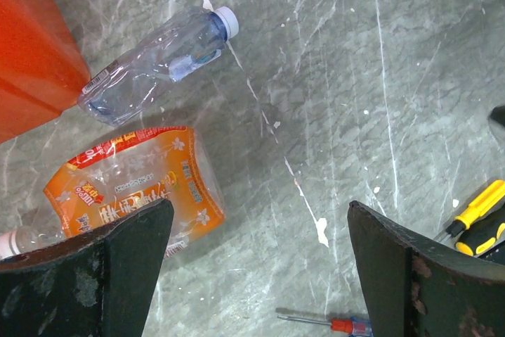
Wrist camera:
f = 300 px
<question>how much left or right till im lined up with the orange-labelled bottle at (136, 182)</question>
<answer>11.8 centimetres left</answer>
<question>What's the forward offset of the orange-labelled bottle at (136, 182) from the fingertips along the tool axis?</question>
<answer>about 8.4 centimetres</answer>
